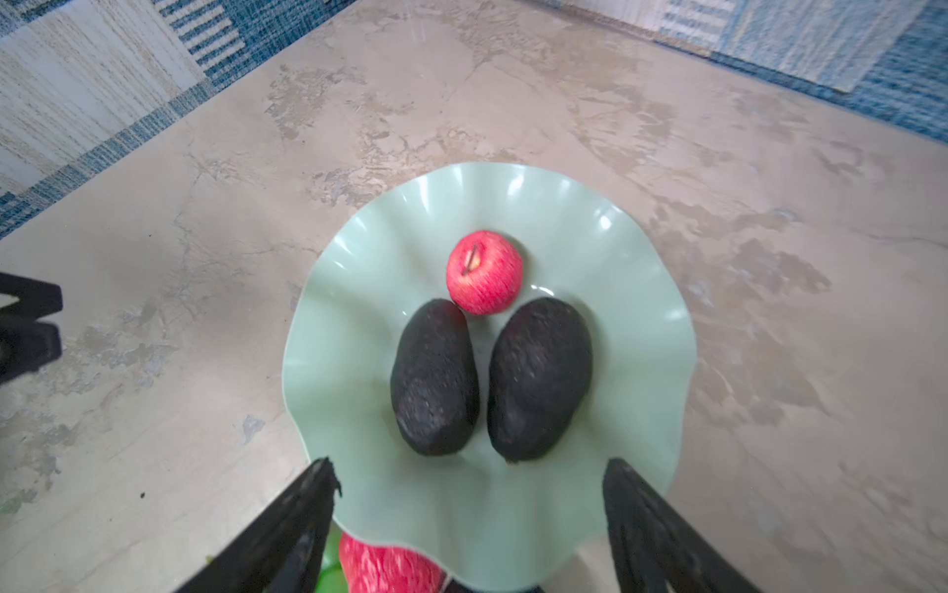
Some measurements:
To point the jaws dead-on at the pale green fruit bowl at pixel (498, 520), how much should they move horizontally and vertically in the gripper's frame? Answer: right 16 mm, down 85 mm
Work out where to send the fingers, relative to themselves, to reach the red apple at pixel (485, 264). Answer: right 13 mm, up 4 mm, forward 142 mm
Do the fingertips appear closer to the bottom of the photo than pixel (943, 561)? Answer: no
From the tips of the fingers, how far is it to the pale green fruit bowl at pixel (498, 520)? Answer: approximately 96 mm
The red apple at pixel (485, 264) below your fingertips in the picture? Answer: no
